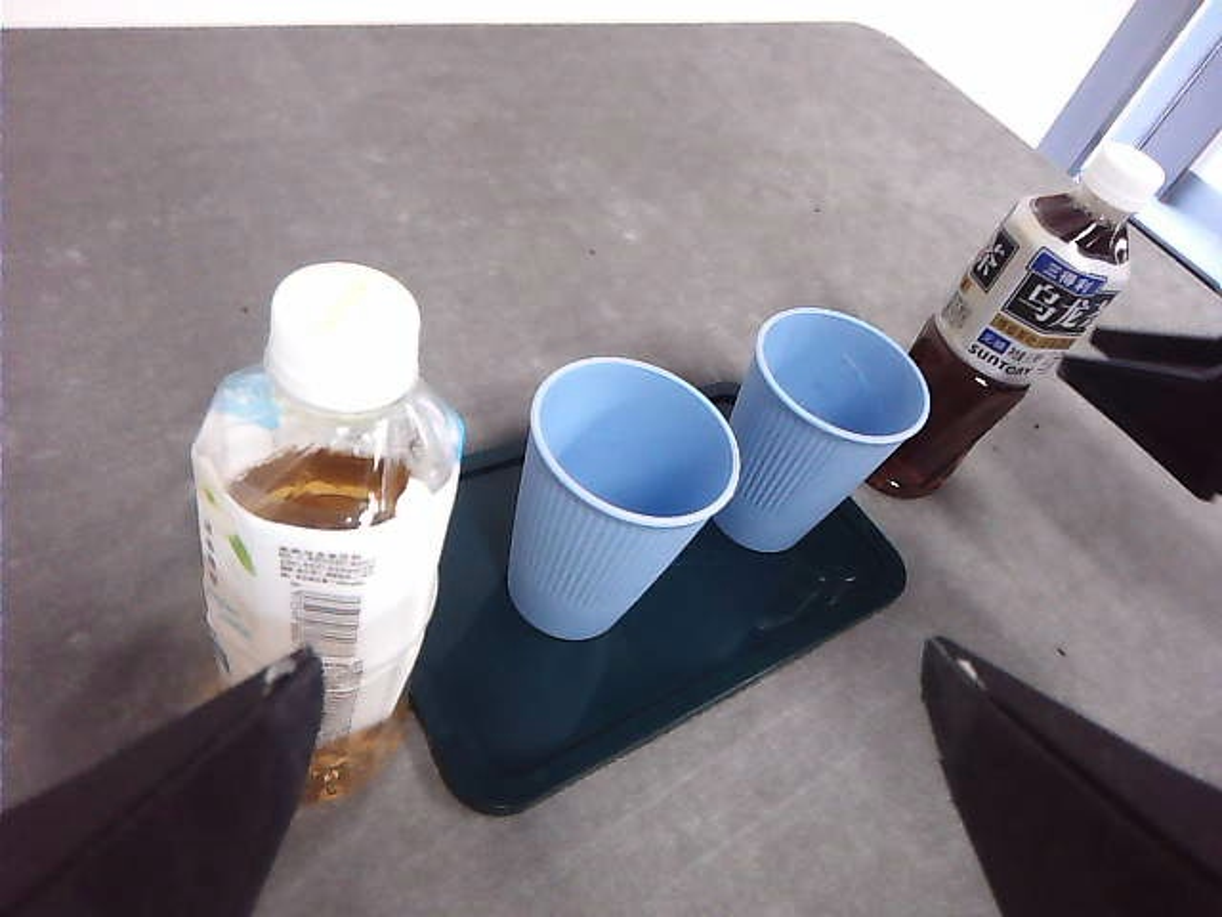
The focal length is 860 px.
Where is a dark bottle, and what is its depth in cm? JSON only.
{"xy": [1024, 308], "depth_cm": 40.1}
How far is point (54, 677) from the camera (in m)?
0.32
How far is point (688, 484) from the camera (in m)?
0.36
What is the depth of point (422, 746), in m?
0.34
